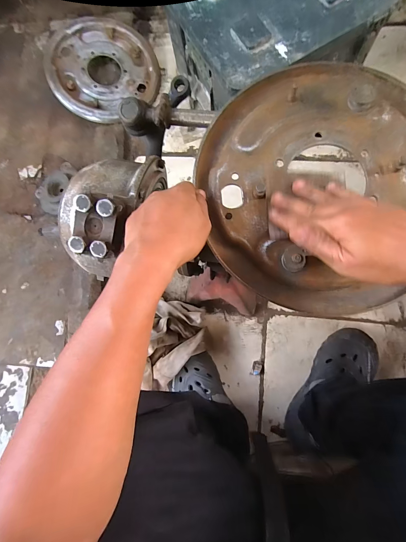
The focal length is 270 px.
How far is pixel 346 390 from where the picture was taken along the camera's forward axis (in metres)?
0.46

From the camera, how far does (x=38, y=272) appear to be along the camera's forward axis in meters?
0.71

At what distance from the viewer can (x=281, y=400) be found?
2.006 feet

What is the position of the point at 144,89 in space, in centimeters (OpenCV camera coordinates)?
(-16.3, -50.7, 74.7)

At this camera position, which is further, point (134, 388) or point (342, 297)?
point (342, 297)

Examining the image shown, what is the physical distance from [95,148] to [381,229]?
73.9cm

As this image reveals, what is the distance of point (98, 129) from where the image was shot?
722 millimetres

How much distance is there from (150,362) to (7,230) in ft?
1.78

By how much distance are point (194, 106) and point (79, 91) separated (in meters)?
0.31

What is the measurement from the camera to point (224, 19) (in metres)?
0.52

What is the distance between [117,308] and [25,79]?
92.6cm

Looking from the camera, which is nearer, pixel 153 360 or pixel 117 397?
pixel 117 397

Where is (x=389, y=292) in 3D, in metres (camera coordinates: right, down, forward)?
(0.208, 0.024, 0.298)

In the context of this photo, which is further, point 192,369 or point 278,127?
point 192,369

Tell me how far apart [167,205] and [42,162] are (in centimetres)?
69.4

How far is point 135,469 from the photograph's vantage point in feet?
0.76

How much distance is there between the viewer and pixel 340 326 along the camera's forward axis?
62.6cm

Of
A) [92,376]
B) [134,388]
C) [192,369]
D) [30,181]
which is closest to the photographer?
[92,376]

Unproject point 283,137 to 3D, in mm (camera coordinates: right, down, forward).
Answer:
(97, -161, 322)

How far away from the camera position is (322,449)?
18.68 inches

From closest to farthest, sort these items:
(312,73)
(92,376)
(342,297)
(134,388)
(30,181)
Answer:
(92,376), (134,388), (342,297), (312,73), (30,181)

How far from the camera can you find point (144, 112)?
375mm

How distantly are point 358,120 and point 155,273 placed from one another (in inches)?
11.84
